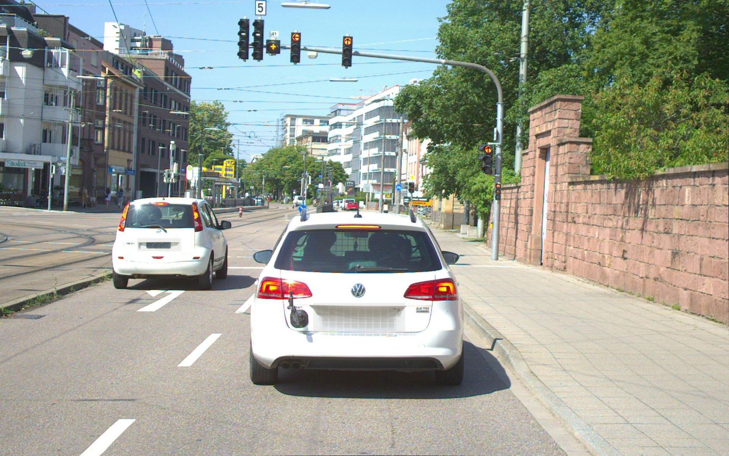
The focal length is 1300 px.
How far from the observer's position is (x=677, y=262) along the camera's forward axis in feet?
60.7

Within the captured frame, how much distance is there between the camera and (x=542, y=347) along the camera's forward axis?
43.2 ft

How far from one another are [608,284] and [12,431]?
16.4 meters

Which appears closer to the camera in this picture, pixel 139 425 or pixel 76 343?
pixel 139 425

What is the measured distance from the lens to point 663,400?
10162 millimetres

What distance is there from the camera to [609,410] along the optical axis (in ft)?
31.9

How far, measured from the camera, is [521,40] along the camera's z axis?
1758 inches

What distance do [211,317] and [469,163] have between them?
4538 cm

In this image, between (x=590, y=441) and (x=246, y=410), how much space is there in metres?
2.69

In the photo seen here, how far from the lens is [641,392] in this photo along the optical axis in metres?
10.6

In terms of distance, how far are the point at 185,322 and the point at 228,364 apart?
14.7 ft

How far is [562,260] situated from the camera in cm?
2913

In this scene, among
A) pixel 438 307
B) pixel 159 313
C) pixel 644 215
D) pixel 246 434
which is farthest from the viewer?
pixel 644 215

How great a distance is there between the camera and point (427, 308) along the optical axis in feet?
31.7

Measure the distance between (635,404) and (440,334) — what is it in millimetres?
1632

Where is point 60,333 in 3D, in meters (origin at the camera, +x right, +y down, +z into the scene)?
(-3.52, 1.27, 15.17)

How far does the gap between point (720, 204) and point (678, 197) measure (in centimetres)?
216

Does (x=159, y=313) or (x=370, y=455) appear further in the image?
(x=159, y=313)

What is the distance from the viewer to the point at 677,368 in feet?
38.9

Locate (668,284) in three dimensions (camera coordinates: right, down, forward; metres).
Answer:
(4.51, 0.89, 19.16)

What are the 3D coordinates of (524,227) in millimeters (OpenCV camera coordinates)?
(4633, 116, 37187)

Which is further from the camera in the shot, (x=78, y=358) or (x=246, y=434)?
(x=78, y=358)

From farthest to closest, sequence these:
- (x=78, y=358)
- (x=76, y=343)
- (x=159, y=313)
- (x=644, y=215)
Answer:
(x=644, y=215), (x=159, y=313), (x=76, y=343), (x=78, y=358)
